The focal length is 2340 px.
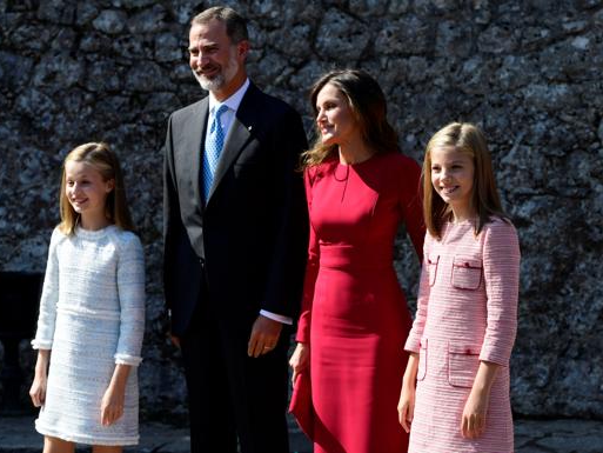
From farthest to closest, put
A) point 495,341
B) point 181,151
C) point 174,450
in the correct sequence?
point 174,450, point 181,151, point 495,341

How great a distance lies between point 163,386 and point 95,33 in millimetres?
1876

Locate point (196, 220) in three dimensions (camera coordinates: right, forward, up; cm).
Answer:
(-34, 755, 2)

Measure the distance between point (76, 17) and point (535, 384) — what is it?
124 inches

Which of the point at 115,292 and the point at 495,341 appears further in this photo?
the point at 115,292

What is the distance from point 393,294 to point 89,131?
17.6ft

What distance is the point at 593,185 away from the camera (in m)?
11.0

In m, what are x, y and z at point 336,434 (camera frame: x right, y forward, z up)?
(0.11, 7.07, -0.63)

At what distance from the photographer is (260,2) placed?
11929 mm

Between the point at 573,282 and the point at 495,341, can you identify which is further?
the point at 573,282

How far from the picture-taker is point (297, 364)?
731 cm

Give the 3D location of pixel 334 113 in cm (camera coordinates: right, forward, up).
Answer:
(10, 713, 34)

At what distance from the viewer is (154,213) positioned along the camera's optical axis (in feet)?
39.6

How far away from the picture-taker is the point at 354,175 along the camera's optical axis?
284 inches

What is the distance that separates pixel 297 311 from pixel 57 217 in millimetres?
5094

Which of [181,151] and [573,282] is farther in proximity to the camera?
[573,282]

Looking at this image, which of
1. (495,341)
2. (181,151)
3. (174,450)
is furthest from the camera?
(174,450)

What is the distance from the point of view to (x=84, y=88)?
40.2 feet

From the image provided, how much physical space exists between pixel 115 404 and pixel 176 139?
0.91 m

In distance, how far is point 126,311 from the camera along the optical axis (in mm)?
7881

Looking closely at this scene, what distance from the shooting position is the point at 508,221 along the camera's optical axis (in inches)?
256

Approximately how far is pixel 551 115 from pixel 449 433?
4.91m

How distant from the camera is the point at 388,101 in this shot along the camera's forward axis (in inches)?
457
